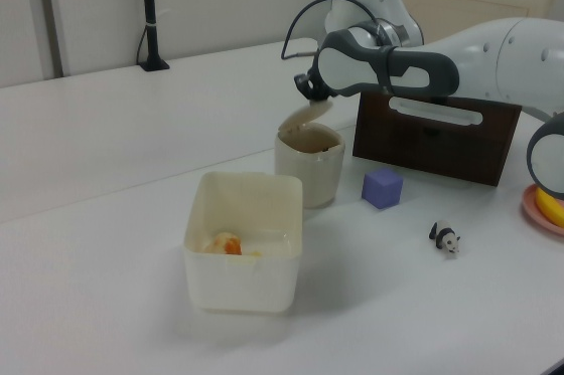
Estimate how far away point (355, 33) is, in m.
0.921
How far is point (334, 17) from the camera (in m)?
1.010
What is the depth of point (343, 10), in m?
0.982
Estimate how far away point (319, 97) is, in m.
1.206
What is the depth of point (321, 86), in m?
1.162
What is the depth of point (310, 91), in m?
1.199
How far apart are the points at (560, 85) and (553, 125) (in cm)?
6.4
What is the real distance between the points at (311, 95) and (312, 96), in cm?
0.5
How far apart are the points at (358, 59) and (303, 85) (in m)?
0.280
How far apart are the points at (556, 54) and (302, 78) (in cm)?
54.6
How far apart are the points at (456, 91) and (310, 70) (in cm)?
40.1
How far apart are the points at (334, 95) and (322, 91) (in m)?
0.040
